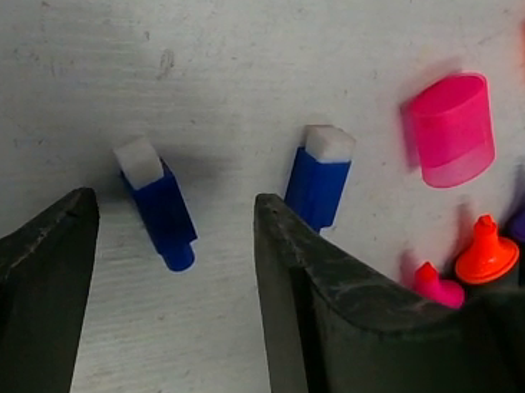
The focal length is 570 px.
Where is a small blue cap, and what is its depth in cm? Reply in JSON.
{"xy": [316, 182], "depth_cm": 16.6}
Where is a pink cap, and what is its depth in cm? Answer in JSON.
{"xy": [451, 115], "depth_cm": 17.1}
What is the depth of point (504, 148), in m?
0.211
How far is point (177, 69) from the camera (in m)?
0.145
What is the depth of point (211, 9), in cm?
14.1
